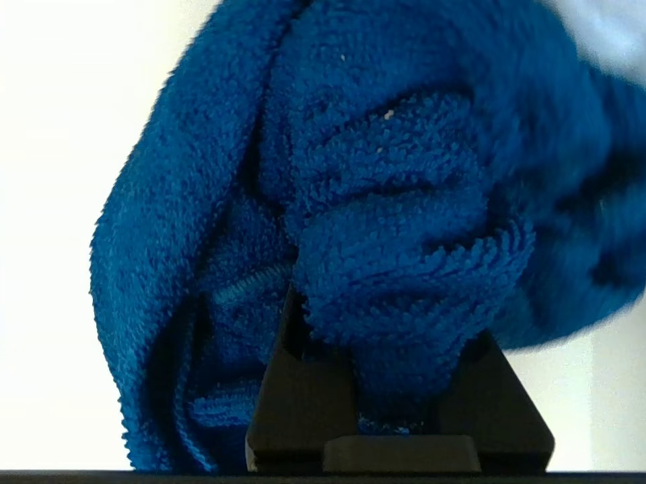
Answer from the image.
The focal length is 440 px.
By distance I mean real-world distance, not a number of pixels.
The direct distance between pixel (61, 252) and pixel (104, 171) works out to 3.2 cm.
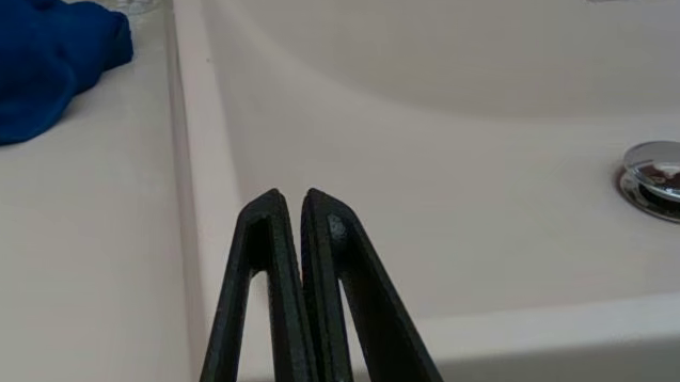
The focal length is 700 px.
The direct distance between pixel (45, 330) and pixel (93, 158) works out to 12.0 cm.
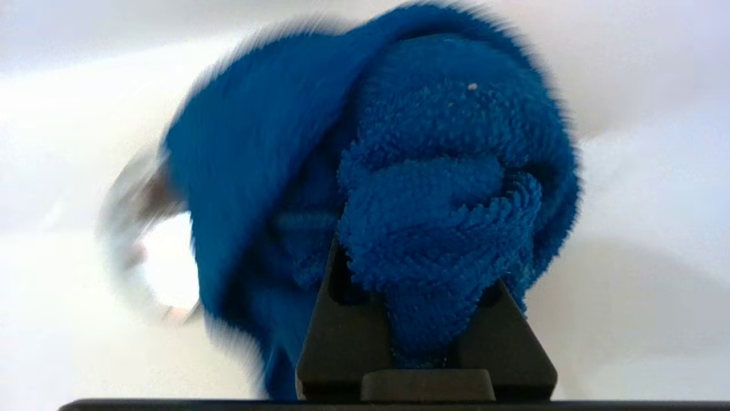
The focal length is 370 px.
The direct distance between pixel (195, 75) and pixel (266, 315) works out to 10.3 cm.
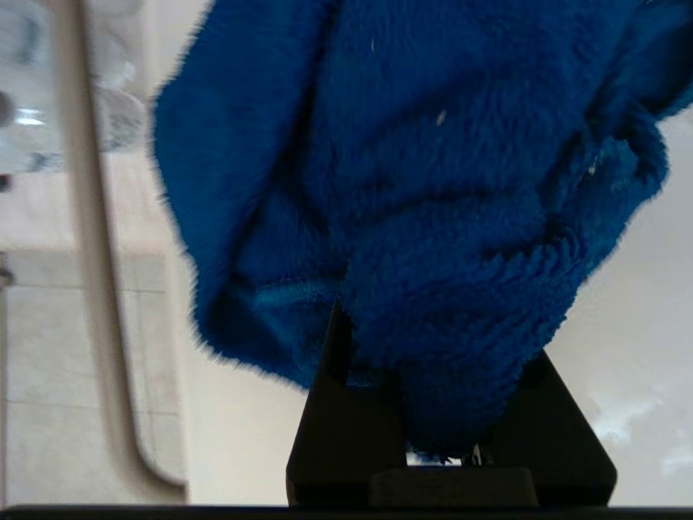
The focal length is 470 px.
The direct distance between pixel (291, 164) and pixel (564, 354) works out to 12.1 cm.
